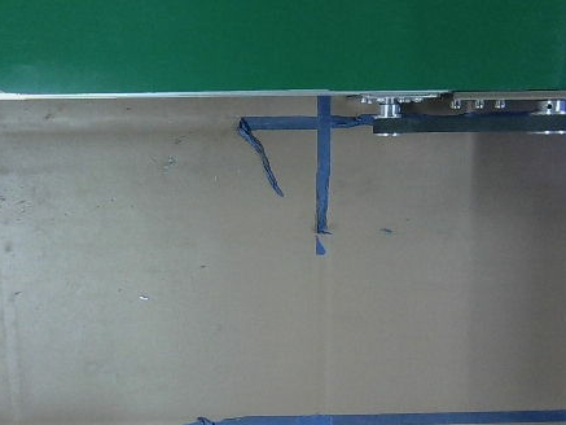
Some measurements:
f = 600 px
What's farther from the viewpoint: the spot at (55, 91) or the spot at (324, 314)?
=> the spot at (324, 314)
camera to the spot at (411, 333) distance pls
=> ~48.5cm
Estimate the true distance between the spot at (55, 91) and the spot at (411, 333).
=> ~32.0cm
